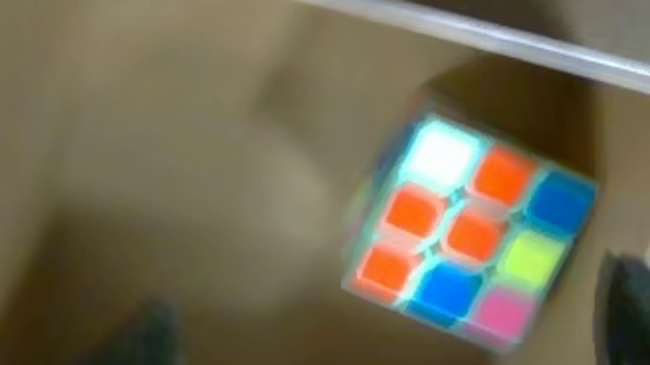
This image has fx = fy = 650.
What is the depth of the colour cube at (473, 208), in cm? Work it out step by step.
Real size ≈ 6.2 cm
Opposite edges: (422, 318), (506, 140)
Apparent size = sqrt((506 - 422)^2 + (318 - 140)^2) = 197 px
Distance from the camera = focal length * real size / apparent size = 650 * 6.2 / 197 = 20.5 cm
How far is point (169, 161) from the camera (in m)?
0.251
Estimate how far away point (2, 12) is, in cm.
24.6
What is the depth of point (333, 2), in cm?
23.9
